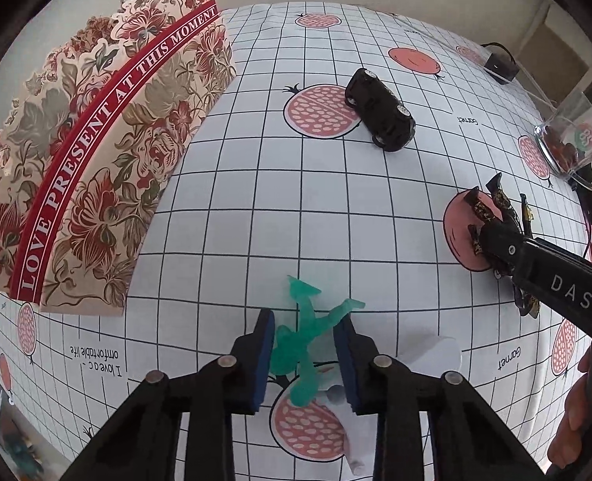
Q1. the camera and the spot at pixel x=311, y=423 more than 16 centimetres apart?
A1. No

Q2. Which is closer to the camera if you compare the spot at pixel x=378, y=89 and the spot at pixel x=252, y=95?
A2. The spot at pixel x=378, y=89

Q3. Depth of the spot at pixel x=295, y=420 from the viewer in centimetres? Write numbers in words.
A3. Eleven centimetres

